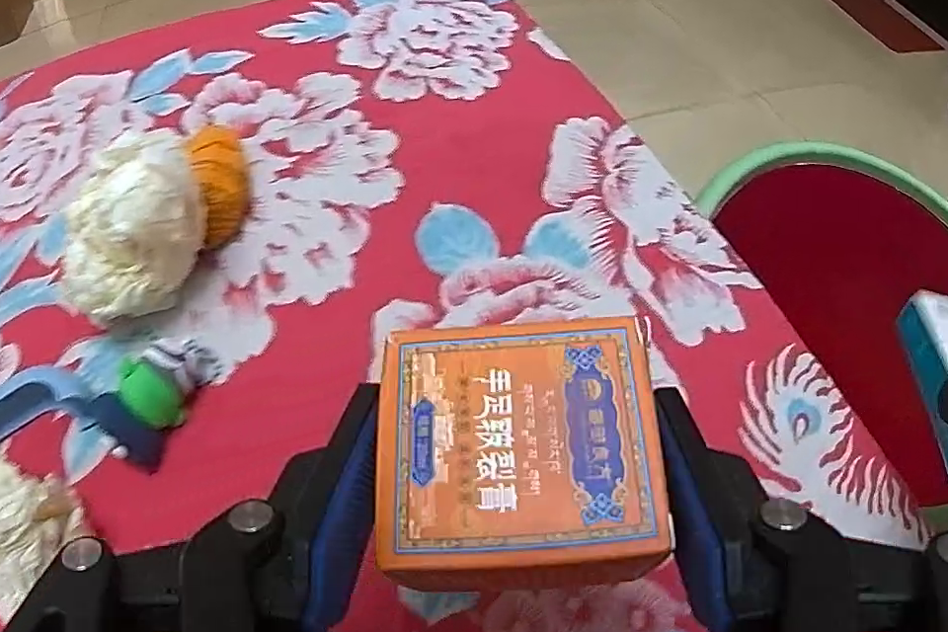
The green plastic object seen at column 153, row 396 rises 21 millimeters from the work surface.
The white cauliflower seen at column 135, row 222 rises 60 millimeters from the work surface.
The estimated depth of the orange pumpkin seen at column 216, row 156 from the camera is 226 millimeters.
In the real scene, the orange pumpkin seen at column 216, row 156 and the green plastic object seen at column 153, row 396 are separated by 106 millimeters, point to point.
